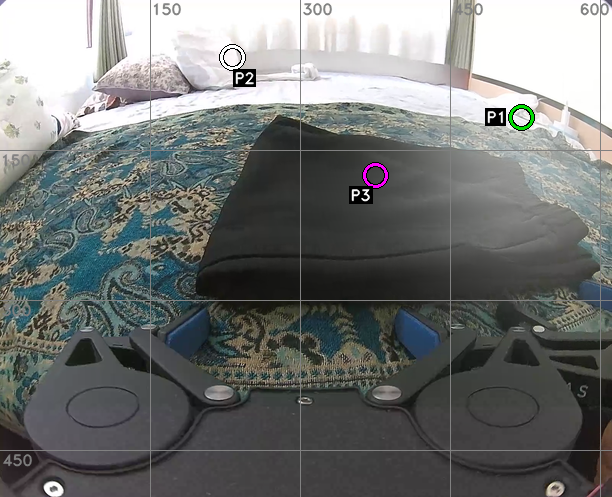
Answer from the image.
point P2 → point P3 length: 1150 millimetres
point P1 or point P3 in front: point P3
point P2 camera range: 1039 millimetres
